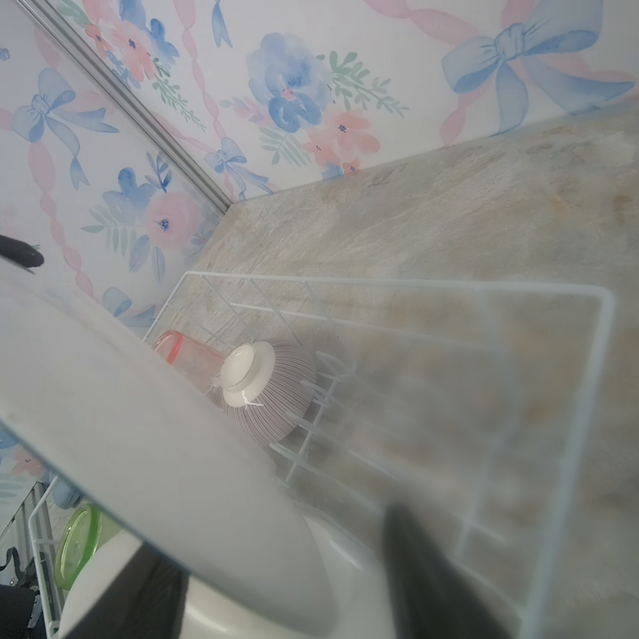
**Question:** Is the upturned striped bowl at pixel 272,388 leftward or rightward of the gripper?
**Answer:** Left.

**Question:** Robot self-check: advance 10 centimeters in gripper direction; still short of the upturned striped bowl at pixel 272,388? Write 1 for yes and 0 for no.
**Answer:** 1

